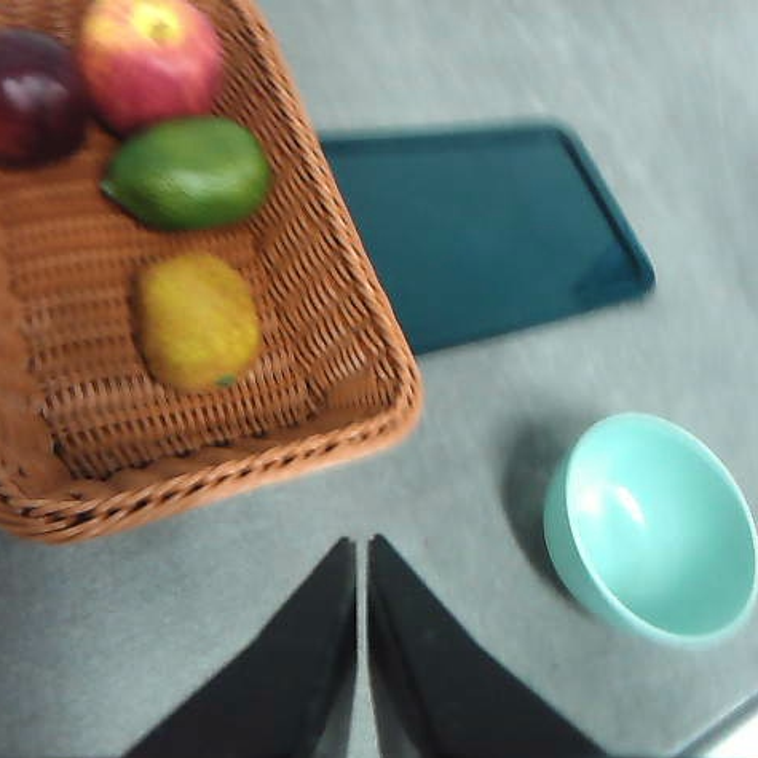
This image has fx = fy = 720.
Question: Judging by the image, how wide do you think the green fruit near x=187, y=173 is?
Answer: 55 millimeters.

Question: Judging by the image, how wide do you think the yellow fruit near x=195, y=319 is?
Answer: 55 millimeters.

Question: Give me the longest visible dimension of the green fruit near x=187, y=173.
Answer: 83 millimeters.

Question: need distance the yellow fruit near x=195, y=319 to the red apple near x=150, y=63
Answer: 137 millimeters.

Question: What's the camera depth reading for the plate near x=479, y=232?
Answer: 489 millimeters.

